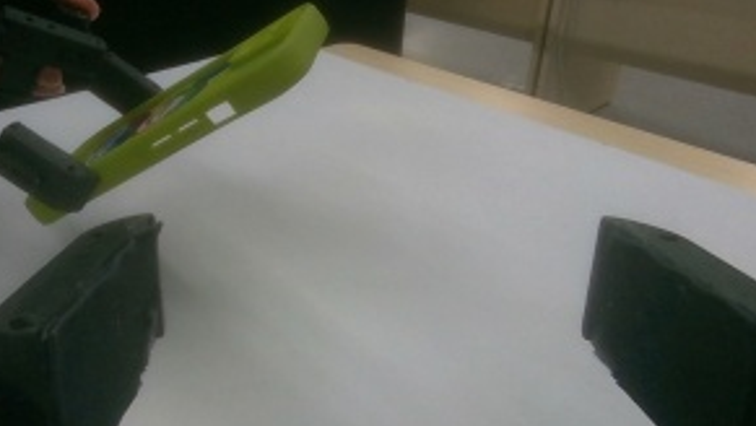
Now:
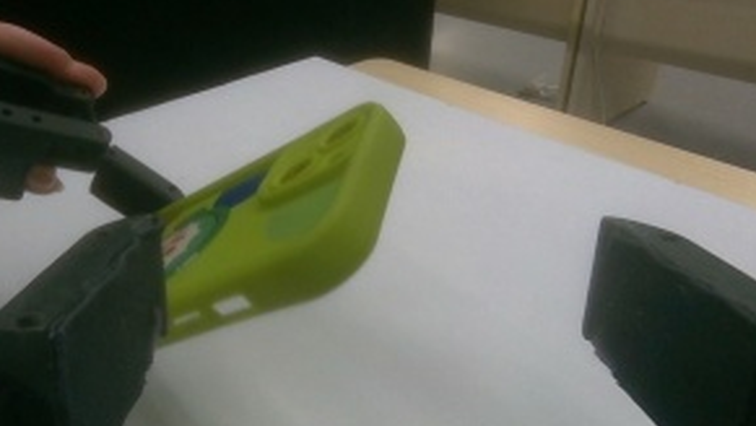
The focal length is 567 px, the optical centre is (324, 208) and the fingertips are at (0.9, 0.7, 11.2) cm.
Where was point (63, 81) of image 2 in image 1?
[67, 4]
